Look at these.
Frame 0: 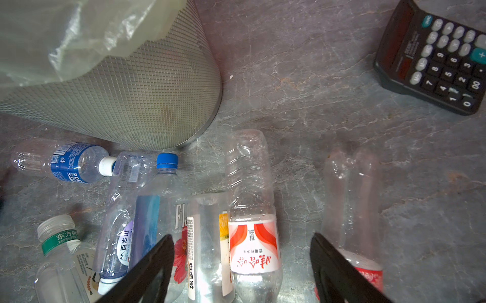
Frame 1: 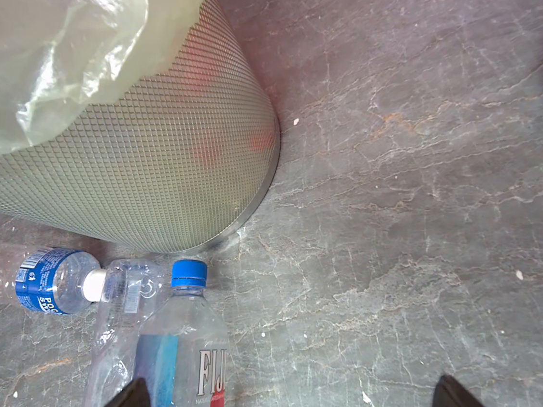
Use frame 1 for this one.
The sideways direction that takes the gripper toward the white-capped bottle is left.
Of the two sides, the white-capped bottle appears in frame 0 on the left.
